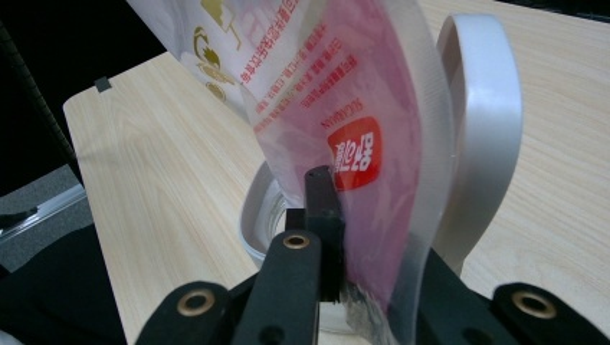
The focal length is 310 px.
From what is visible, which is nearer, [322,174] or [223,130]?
[322,174]

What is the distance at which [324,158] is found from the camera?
126 millimetres

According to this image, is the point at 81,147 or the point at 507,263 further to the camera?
the point at 81,147

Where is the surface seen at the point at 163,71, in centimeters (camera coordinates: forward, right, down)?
(49.7, -22.5, -16.2)

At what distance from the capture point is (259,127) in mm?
168

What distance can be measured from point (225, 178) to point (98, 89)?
0.335 meters

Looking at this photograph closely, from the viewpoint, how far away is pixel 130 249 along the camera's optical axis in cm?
28.2

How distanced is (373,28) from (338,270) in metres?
0.064

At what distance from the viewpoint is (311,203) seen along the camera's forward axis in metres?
0.094

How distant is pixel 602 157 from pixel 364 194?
0.961 ft

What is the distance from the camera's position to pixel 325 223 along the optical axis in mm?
88

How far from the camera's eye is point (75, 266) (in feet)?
1.205

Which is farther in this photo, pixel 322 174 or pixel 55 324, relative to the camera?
pixel 55 324

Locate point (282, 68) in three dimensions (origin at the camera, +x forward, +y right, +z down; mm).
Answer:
(114, -8, -38)

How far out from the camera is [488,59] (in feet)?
0.260

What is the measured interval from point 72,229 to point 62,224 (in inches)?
2.32

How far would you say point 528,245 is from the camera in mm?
222
